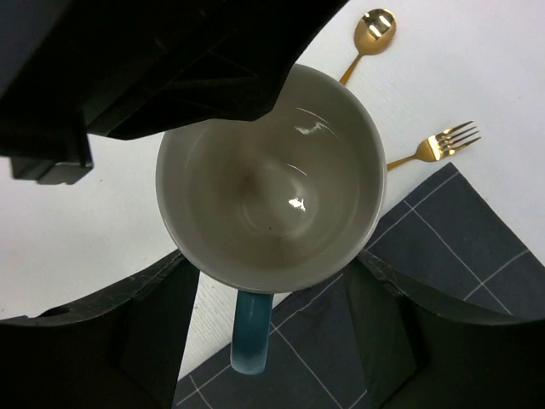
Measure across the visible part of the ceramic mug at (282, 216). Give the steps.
Real span ≈ 7.5 cm
Edge pixels: (191, 262), (385, 165)
Span in pixels = √((385 - 191)² + (262 - 165)²) = 217 px
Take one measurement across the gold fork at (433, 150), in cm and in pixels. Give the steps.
Real span ≈ 2.4 cm
Edge pixels: (428, 138), (437, 160)
Span in pixels = √((437 - 428)² + (160 - 138)²) = 24 px
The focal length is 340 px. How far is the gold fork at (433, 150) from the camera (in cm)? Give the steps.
Depth = focal length · real span / span in pixels = 340 · 2.4 / 24 = 34.0 cm
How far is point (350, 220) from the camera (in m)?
0.120
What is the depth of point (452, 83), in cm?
34.4
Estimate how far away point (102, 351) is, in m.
0.067
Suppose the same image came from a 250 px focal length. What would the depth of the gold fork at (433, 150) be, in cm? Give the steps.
Depth = focal length · real span / span in pixels = 250 · 2.4 / 24 = 25.0 cm
